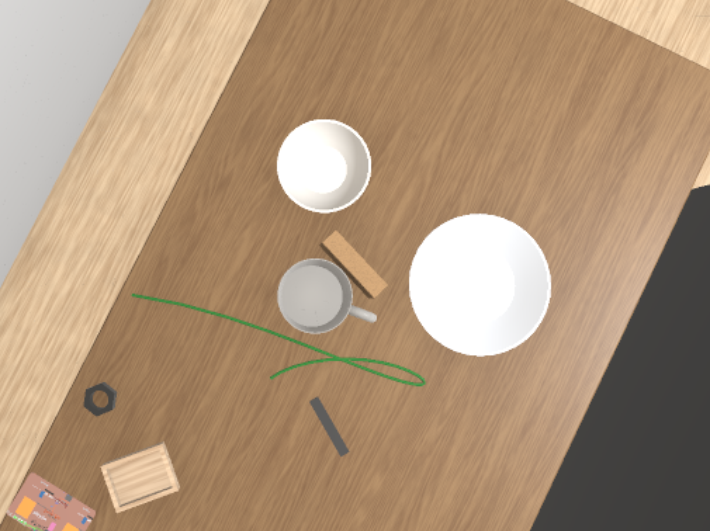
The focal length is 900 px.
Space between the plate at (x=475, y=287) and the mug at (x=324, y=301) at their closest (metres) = 0.045
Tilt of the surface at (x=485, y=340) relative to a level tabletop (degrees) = 36
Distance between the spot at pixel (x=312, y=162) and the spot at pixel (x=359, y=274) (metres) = 0.147
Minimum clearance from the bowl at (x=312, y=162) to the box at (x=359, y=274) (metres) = 0.021
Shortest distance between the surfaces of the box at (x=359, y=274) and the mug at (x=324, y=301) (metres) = 0.006
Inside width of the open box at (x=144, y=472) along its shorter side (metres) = 0.044
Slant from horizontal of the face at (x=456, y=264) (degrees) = 0
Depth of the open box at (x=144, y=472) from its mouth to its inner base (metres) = 0.014
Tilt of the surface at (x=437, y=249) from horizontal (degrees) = 34
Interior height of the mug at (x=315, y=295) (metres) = 0.070
